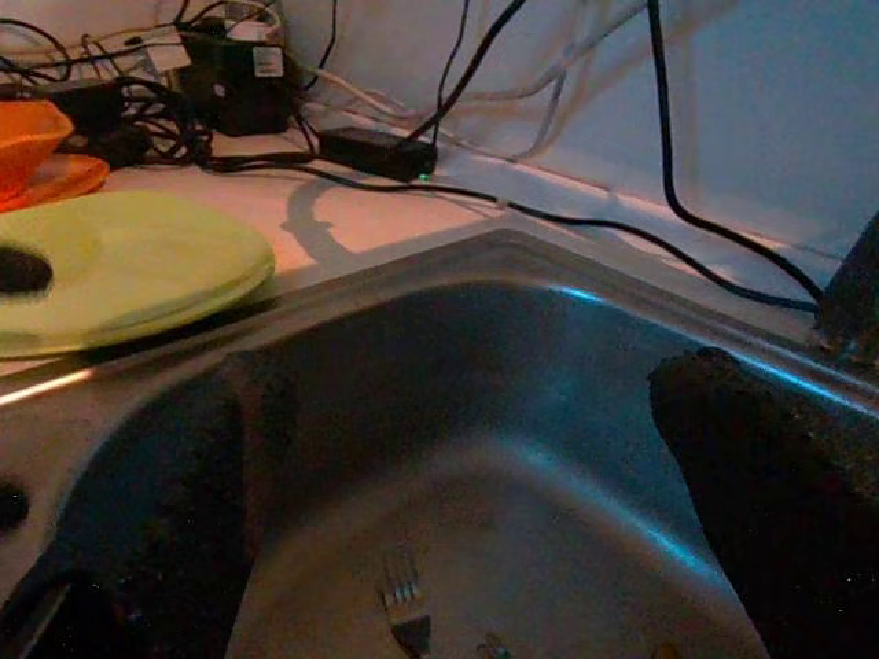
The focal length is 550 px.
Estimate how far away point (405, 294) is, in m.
0.391
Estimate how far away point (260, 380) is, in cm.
8.7
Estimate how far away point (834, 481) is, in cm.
6.4
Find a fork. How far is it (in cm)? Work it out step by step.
Position in the image: (401, 593)
Edge pixels: (385, 610), (424, 600)
Span in the image = √((424 - 385)² + (610 - 600)²) = 40 px
Actual span ≈ 2.7 cm
Distance from the camera = focal length · actual span / span in the image = 550 · 2.7 / 40 = 37.1 cm
